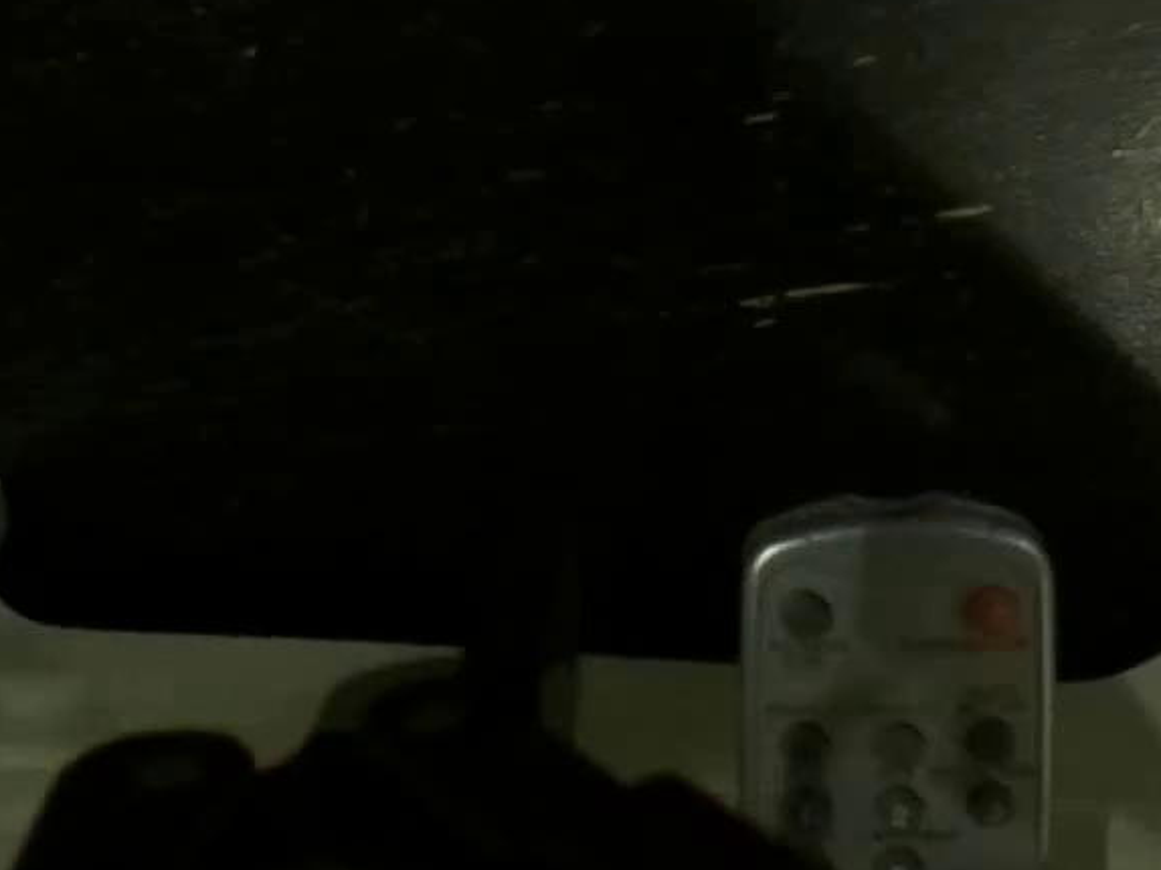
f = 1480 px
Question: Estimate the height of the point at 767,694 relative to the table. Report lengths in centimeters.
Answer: about 10 cm

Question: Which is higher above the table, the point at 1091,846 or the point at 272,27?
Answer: the point at 1091,846

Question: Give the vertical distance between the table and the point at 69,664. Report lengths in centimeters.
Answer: about 6 cm

